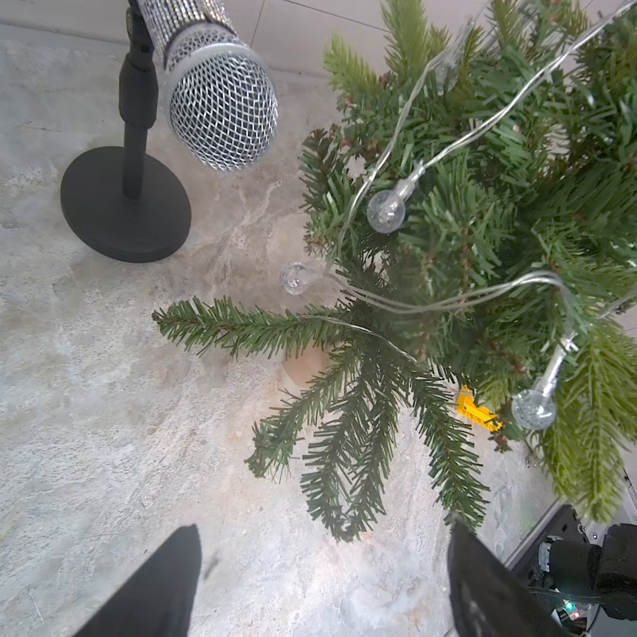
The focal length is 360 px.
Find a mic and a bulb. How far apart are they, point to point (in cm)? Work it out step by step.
Mic: pixel (217, 85), depth ≈ 14.9 cm
Bulb: pixel (532, 407), depth ≈ 16.1 cm
Difference across the image ≈ 19.0 cm
Depth difference = 16.1 - 14.9 = 1.2 cm
Straight-line distance = √(difference across the image² + depth difference²) = √(19.0² + 1.2²) = 19.0 cm
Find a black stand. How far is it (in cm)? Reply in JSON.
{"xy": [125, 213], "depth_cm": 33.8}
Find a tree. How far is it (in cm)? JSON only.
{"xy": [571, 193], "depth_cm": 15.7}
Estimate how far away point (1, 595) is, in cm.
23.8
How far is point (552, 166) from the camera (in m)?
0.160
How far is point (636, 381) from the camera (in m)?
0.171
